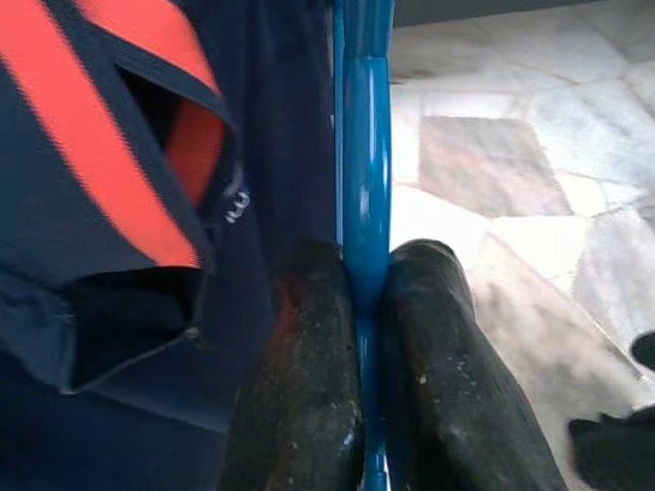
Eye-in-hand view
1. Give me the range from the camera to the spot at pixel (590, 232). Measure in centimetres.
roughly 86.2 cm
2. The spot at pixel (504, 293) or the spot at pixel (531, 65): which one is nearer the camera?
the spot at pixel (504, 293)
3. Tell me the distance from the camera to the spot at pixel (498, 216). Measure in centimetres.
roughly 87.7 cm
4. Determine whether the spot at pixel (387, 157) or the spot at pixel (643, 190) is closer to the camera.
the spot at pixel (387, 157)
